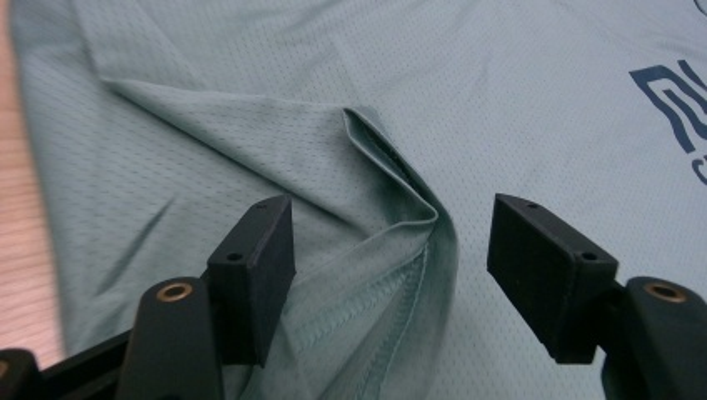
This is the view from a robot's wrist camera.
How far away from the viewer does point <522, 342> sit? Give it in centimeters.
12.5 cm.
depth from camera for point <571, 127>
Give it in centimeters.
Somewhere near 17.8 cm.
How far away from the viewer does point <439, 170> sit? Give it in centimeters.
Looks like 14.3 cm.
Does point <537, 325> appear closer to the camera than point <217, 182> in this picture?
yes
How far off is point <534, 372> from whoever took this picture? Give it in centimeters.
It's about 12.3 cm away.
